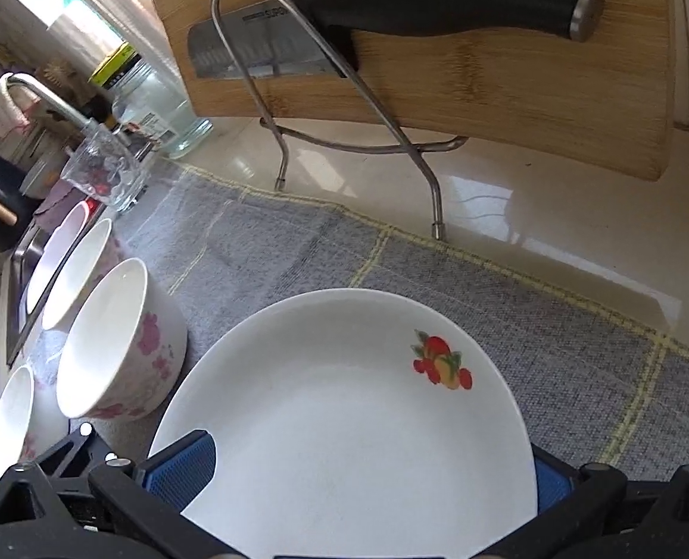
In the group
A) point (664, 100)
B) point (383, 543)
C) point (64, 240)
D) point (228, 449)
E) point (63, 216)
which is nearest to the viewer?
point (664, 100)

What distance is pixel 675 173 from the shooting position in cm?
15.9

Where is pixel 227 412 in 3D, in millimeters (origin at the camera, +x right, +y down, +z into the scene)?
(-51, 57, 180)

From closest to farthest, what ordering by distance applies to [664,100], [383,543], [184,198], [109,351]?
[664,100] → [383,543] → [109,351] → [184,198]

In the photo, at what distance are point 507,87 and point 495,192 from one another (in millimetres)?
80

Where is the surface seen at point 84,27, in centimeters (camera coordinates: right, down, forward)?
(-32.5, -32.9, 41.7)

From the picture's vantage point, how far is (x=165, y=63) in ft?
1.234

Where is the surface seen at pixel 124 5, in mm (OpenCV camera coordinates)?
(-205, -264, 317)

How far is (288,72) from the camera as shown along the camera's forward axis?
21.6 centimetres

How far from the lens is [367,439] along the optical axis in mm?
153

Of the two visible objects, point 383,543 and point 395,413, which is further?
point 395,413

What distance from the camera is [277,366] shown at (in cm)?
17.5

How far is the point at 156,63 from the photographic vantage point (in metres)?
0.374

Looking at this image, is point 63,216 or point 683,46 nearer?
point 683,46

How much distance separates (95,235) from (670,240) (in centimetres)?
42.7

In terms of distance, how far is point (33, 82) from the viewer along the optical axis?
57.1 centimetres

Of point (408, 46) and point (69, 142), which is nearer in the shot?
point (408, 46)

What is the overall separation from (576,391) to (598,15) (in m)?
0.125

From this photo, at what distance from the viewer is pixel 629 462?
115 mm

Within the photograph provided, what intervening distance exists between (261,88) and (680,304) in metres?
0.246

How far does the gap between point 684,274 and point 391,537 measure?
15.0cm

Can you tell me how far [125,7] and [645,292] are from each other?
1.483 ft

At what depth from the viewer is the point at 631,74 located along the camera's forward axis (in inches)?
3.79
